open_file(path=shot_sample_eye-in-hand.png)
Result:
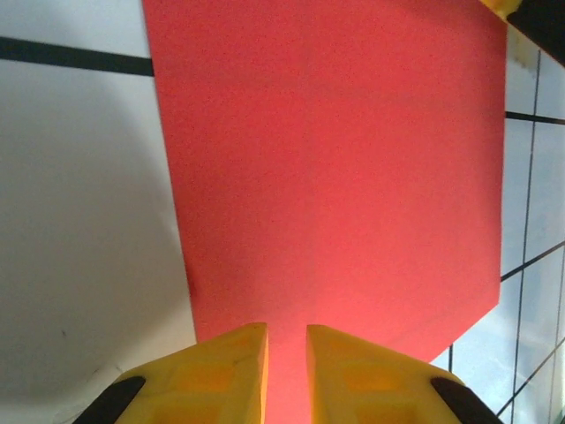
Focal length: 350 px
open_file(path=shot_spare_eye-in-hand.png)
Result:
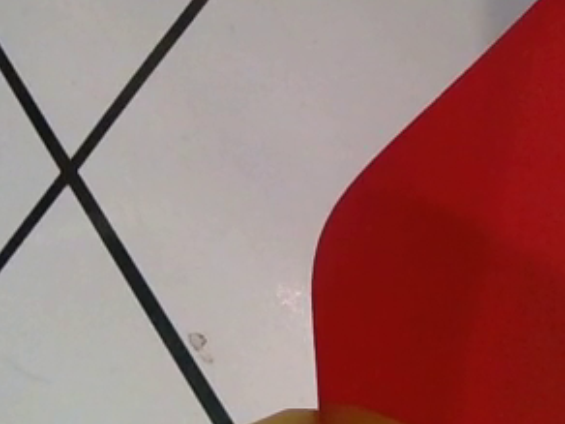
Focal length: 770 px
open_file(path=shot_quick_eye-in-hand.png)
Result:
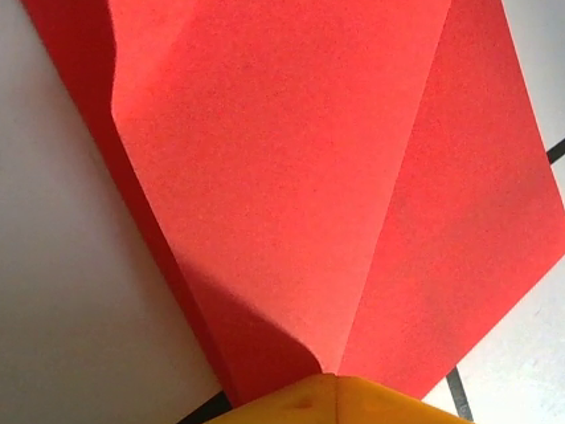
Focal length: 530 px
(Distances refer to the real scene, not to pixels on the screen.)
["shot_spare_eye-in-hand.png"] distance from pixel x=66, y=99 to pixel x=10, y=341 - 2.3 in
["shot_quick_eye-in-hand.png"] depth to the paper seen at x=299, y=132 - 3.4 in
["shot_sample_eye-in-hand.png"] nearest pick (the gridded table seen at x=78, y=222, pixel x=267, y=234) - the gridded table seen at x=78, y=222
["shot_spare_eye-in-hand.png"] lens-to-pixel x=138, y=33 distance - 6.7 in
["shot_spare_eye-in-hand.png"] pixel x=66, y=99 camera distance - 7.1 in
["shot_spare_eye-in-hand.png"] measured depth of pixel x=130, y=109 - 6.7 in
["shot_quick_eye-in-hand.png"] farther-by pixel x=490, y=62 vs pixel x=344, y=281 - 0.9 in
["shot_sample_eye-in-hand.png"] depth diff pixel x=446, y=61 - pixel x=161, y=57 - 2.9 in
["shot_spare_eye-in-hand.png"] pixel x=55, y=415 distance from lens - 6.7 in
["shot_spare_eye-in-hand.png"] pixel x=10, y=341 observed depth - 7.1 in
